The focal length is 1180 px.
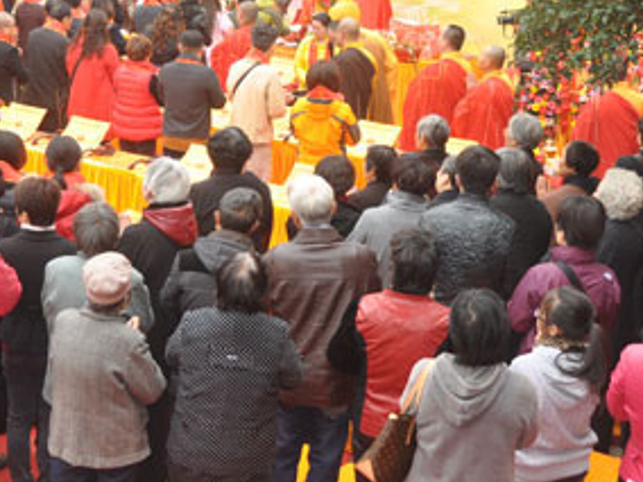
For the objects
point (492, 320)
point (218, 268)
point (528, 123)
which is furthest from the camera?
point (528, 123)

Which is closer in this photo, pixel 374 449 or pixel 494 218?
pixel 374 449

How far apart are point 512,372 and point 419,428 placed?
0.34 m

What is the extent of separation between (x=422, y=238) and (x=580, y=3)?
1874 mm

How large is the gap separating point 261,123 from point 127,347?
4061mm

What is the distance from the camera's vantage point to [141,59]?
7.94 meters

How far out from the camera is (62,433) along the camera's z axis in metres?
4.14

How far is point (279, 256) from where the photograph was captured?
4487 millimetres

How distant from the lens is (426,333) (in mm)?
4236

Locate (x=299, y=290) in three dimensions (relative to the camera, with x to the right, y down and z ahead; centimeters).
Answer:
(-8, 19, 447)

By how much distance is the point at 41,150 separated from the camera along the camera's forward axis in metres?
7.98

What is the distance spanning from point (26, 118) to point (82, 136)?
455mm

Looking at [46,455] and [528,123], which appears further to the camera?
[528,123]

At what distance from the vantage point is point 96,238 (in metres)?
4.38

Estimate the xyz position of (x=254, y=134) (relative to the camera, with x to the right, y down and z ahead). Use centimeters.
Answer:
(-45, -72, 794)

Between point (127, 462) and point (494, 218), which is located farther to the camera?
point (494, 218)

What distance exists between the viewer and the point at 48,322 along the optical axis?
178 inches

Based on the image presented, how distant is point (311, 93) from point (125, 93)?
1381 millimetres

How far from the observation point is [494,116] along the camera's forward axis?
27.5 feet

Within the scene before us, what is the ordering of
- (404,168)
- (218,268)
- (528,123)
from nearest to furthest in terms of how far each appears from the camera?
(218,268) → (404,168) → (528,123)

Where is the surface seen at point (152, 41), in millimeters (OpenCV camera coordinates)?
(-1242, -1470, 8604)

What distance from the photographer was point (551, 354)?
4011 millimetres

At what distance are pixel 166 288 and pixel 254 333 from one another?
24.9 inches
